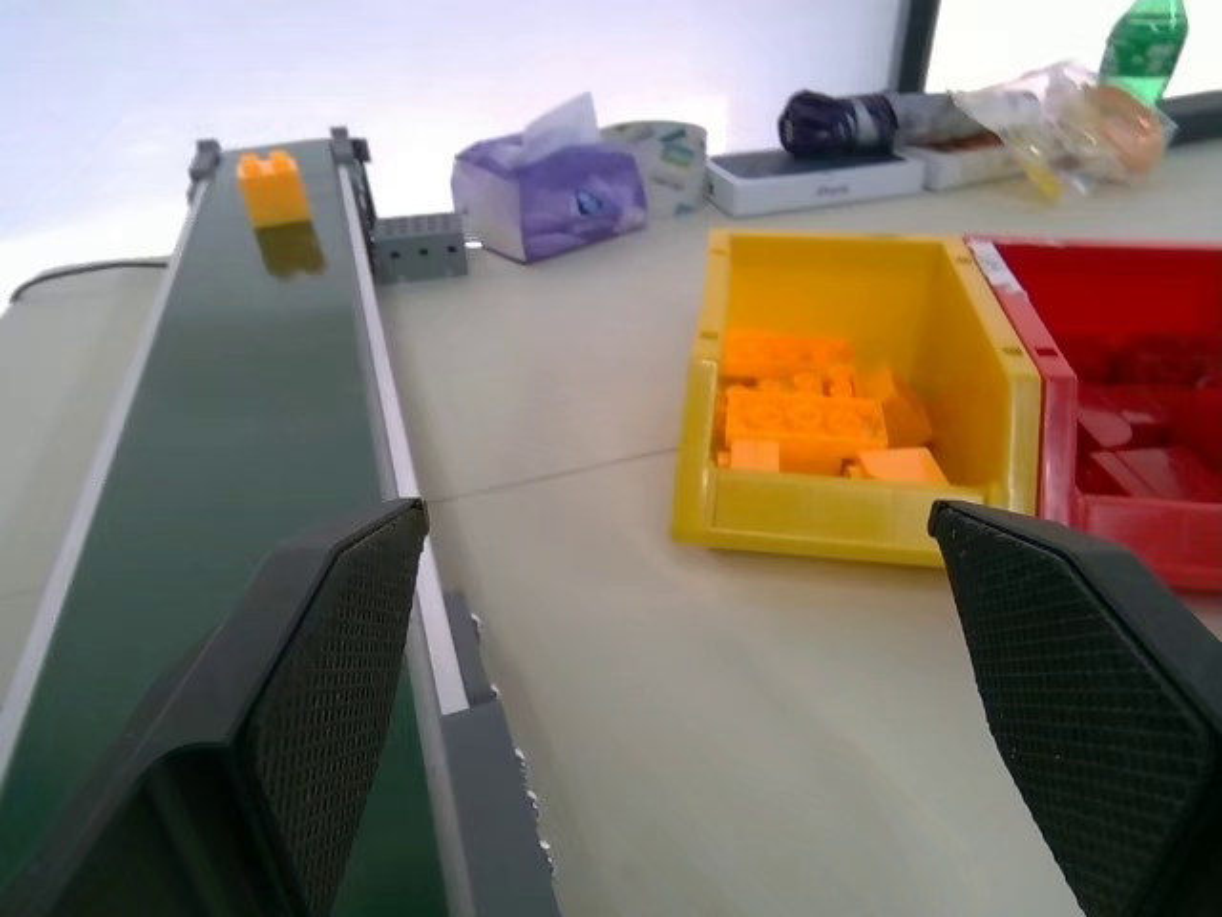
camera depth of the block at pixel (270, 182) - 42 cm
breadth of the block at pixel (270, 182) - 3 cm
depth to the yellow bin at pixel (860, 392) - 34 cm
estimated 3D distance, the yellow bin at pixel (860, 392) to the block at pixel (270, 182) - 34 cm
